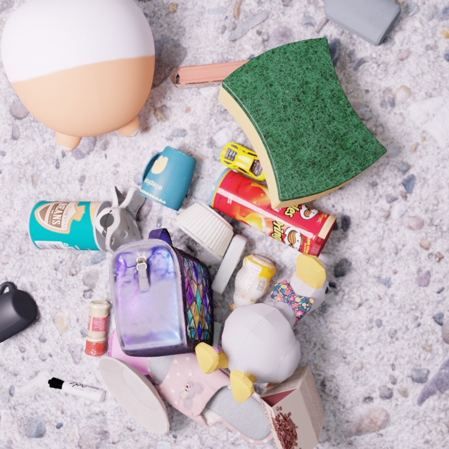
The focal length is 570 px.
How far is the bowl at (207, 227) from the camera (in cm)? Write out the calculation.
Opposite edges: (179, 213), (226, 250)
Physical span: about 11.0 cm
Span in pixels = sqrt((226 - 179)^2 + (250 - 213)^2) = 60 px
Distance from the camera = focal length * physical span / span in pixels = 570 * 11.0 / 60 = 104.5 cm
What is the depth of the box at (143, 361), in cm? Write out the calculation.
Opposite edges: (106, 352), (219, 343)
Physical span: about 22.0 cm
Span in pixels = sqrt((219 - 106)^2 + (352 - 343)^2) = 113 px
Distance from the camera = focal length * physical span / span in pixels = 570 * 22.0 / 113 = 111.0 cm
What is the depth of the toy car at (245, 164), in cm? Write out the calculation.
Opposite edges: (220, 155), (265, 176)
Physical span: about 9.1 cm
Span in pixels = sqrt((265 - 220)^2 + (176 - 155)^2) = 50 px
Distance from the camera = focal length * physical span / span in pixels = 570 * 9.1 / 50 = 103.7 cm
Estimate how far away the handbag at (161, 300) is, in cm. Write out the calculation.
Opposite edges: (161, 228), (161, 356)
Physical span: about 22.4 cm
Span in pixels = 356 - 228 = 128 px
Distance from the camera = focal length * physical span / span in pixels = 570 * 22.4 / 128 = 99.8 cm
